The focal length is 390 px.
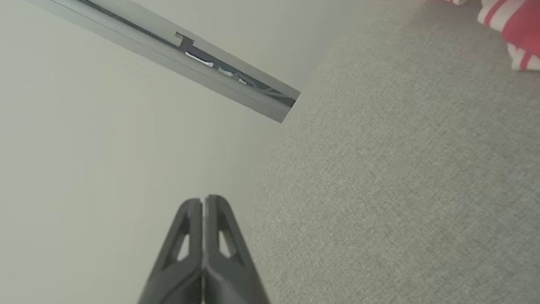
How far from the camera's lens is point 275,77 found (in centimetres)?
74.1

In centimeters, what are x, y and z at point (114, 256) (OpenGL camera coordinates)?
(-34.9, -23.5, -82.6)

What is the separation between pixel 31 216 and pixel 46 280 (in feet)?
0.581

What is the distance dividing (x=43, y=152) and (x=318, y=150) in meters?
0.603

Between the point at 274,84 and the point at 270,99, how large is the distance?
0.091 ft

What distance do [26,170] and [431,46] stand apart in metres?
0.737

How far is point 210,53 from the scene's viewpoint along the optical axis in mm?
701

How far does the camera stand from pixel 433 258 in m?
0.199

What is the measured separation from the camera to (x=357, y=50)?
14.42 inches

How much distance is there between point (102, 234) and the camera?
2.615 ft

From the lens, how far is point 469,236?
0.191 metres

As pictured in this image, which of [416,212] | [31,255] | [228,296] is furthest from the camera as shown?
[31,255]

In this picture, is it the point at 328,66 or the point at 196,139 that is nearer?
the point at 328,66

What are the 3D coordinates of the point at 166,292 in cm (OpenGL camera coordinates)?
(-2.0, -2.7, -7.2)

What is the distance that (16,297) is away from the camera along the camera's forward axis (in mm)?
822

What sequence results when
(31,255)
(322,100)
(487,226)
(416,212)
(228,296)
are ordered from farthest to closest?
(31,255), (322,100), (416,212), (487,226), (228,296)

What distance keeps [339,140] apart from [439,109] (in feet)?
0.288

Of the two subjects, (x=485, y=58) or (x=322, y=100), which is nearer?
(x=485, y=58)

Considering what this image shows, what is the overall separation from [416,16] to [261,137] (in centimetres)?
49.0

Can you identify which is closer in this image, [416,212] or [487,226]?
[487,226]

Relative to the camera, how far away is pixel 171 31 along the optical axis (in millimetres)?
673

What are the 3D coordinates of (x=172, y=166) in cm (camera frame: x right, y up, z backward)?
(-19.6, -2.8, -76.7)

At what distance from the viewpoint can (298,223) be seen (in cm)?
31.2
